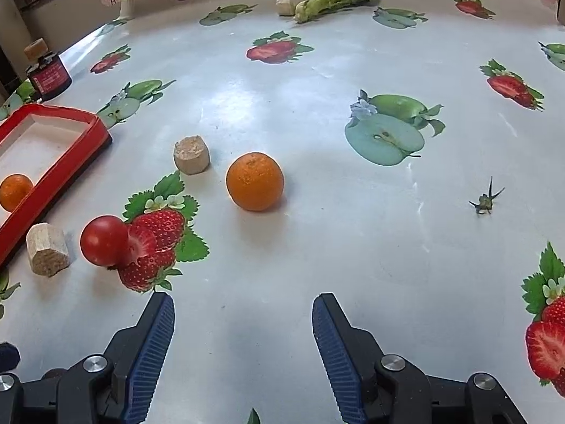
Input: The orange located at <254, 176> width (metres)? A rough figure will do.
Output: 0.03 m
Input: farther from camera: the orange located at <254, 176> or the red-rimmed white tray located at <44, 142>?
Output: the red-rimmed white tray
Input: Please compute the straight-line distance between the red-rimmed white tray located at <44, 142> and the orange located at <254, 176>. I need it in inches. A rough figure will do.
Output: 11 in
